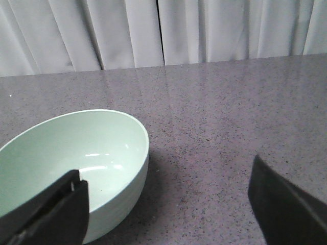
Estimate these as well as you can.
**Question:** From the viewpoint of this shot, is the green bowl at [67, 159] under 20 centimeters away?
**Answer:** no

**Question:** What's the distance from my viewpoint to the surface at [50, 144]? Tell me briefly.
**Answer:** The surface at [50, 144] sits about 37.8 centimeters away.

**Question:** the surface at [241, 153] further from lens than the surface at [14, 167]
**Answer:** yes

